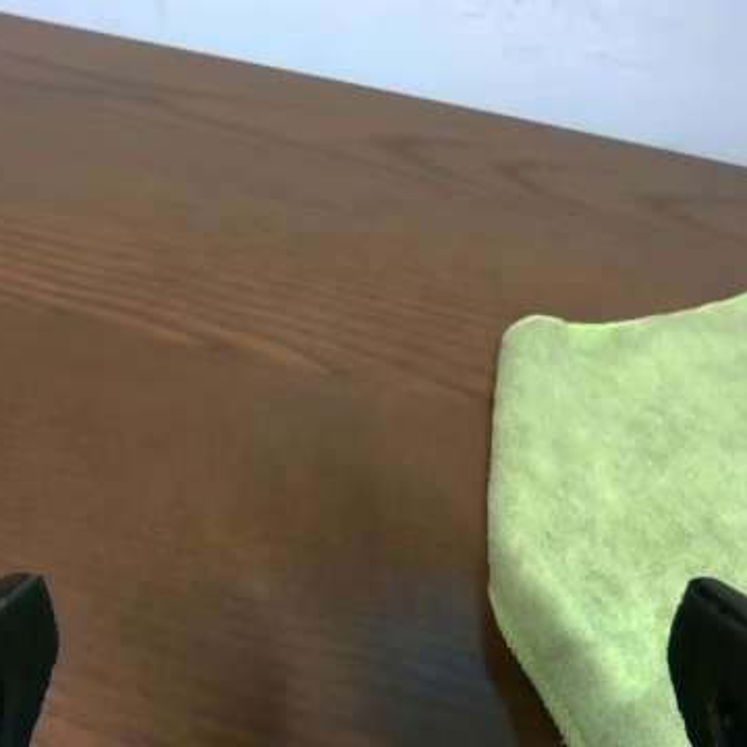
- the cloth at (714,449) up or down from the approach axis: down
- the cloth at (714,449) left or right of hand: right
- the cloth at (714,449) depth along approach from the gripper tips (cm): 20.5
